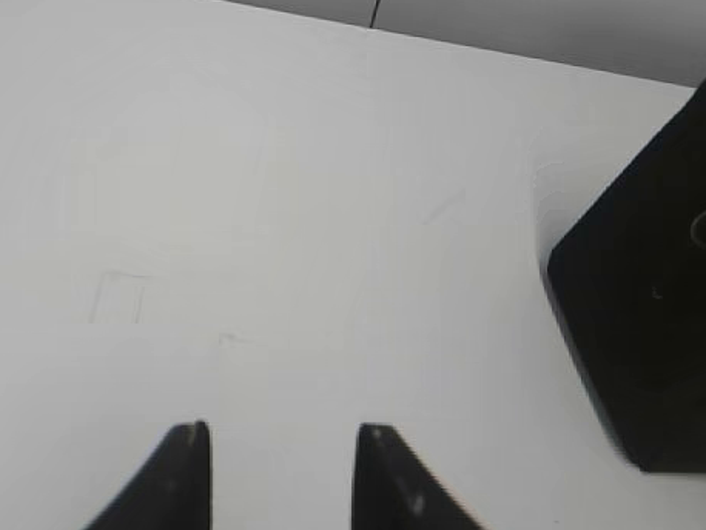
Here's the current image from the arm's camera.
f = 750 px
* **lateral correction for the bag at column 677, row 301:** Right
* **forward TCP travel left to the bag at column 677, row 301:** 255 mm
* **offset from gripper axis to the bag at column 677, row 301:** 200 mm to the right / 73 mm down
